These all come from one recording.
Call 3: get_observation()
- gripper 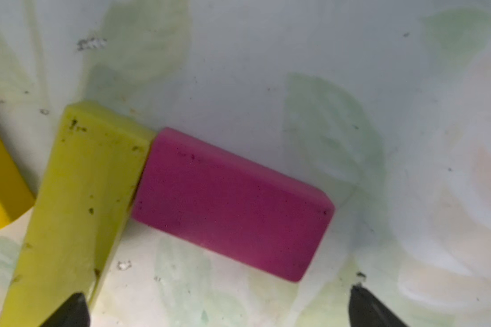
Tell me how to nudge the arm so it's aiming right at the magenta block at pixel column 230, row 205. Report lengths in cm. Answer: 0.6 cm to the right, 2.6 cm up
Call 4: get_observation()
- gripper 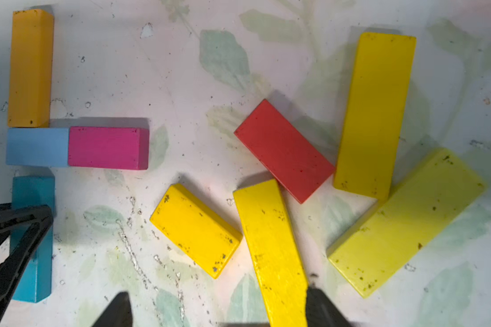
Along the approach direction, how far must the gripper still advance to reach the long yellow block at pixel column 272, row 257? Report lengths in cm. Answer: around 7.2 cm
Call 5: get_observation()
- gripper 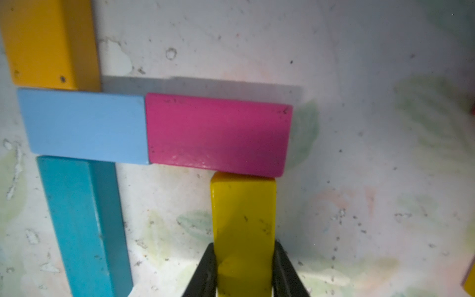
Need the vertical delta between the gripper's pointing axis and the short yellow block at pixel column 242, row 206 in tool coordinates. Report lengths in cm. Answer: 3.4 cm up
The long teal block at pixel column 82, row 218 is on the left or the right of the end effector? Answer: left
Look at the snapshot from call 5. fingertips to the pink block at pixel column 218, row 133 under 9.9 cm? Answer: yes
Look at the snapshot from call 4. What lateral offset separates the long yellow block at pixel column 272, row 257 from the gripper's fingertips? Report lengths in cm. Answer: 3.9 cm to the right
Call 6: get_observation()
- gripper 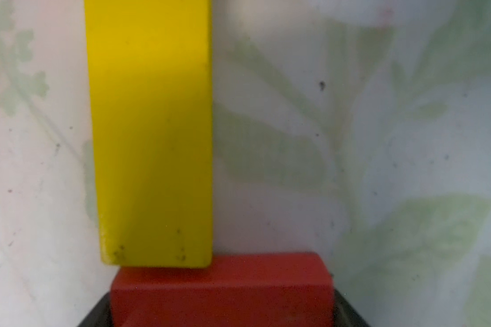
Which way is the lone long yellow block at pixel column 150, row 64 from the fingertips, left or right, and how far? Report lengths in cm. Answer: 1.5 cm to the left
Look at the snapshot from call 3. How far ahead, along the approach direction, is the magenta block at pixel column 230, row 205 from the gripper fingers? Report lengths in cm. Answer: around 1.2 cm
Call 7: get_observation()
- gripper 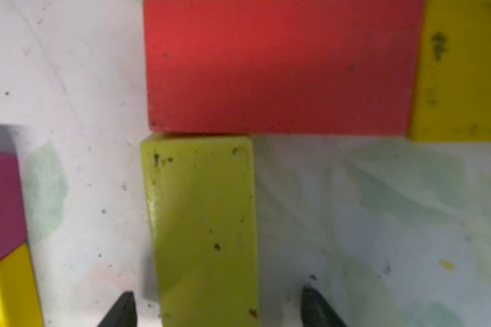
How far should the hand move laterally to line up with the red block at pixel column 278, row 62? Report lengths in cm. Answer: 1.5 cm to the right
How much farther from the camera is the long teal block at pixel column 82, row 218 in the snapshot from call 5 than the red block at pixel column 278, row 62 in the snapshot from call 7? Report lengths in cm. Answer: 2.1 cm
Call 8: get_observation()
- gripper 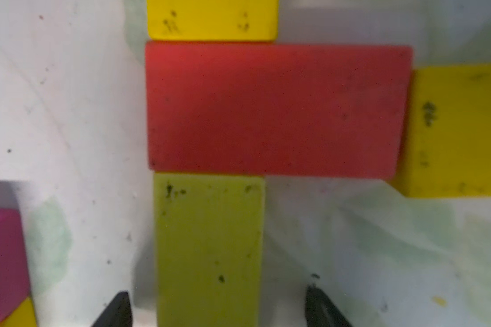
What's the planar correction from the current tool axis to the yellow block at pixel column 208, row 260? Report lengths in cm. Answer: 0.1 cm to the left, 2.3 cm up
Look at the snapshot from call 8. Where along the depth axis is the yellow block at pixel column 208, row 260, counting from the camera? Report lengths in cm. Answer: around 7.9 cm
